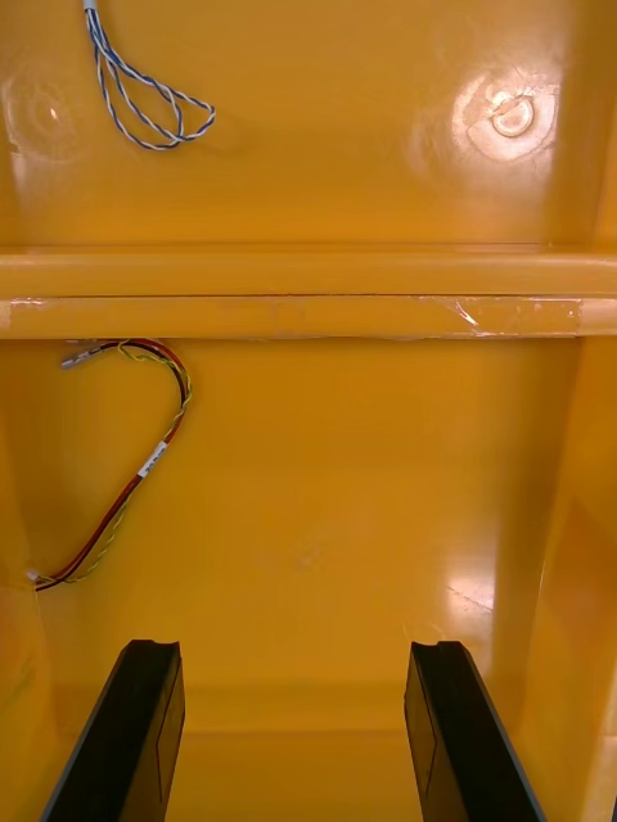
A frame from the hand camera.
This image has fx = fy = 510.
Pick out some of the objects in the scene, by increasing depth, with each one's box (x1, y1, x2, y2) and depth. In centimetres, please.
- blue and white cable: [84, 0, 216, 152]; 21.6 cm
- red and black cable: [35, 338, 192, 592]; 25.5 cm
- yellow plastic bin: [0, 0, 617, 822]; 26.5 cm

